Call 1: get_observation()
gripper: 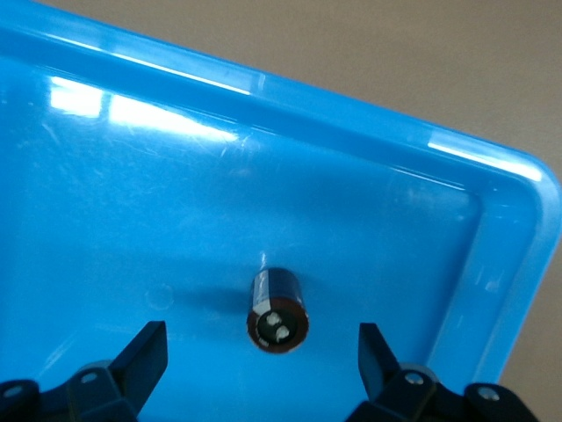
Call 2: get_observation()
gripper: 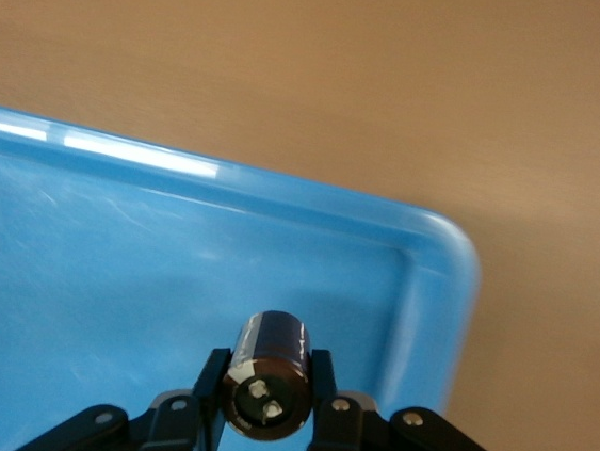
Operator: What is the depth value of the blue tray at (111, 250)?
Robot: 230 millimetres.
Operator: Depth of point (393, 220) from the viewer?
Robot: 210 millimetres.
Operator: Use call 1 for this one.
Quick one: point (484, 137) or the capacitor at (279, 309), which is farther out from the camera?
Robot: Point (484, 137).
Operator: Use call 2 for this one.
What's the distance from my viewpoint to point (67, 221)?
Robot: 226 millimetres.
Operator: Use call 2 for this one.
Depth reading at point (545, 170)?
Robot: 249 millimetres.
